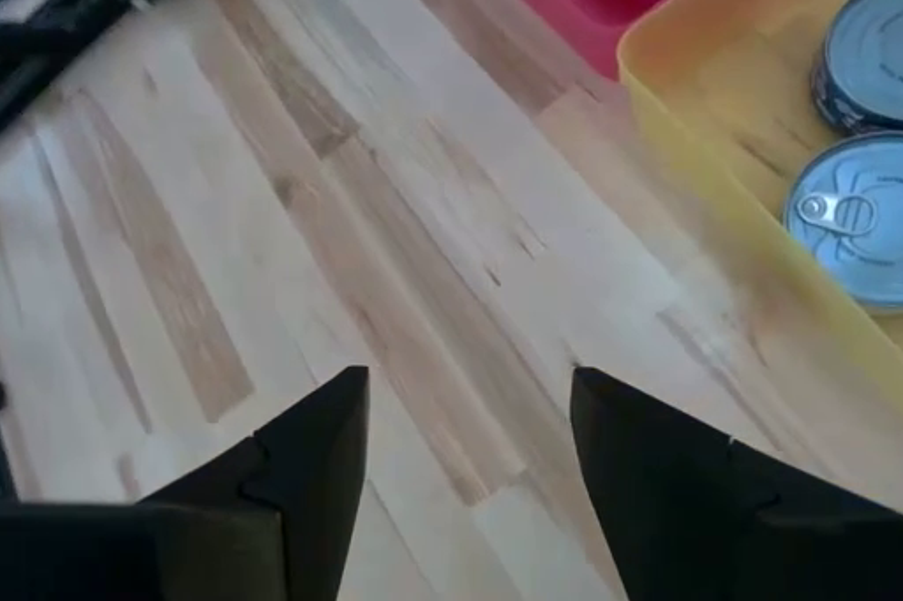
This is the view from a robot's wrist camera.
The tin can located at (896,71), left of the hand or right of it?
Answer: For alignment with the tin can located at (896,71), the direction of travel is right.
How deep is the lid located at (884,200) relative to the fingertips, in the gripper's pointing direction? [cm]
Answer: The approach depth from the fingertips to the lid located at (884,200) is about 17.4 cm.
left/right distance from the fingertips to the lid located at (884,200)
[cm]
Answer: Compared with the fingertips, the lid located at (884,200) sits off to the side by 21.2 cm to the right.
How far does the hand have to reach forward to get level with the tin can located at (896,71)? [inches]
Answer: Projected onto the approach axis, the distance from the fingertips to the tin can located at (896,71) comes to 8.1 in.
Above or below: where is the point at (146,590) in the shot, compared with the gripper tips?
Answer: The point at (146,590) appears below the gripper tips in the shot.
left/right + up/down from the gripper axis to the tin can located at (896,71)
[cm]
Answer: Aligning the claw with the tin can located at (896,71) in the tool frame takes 22.6 cm to the right and 6.0 cm up.
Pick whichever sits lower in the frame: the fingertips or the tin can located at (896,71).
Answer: The fingertips are lower in the frame.
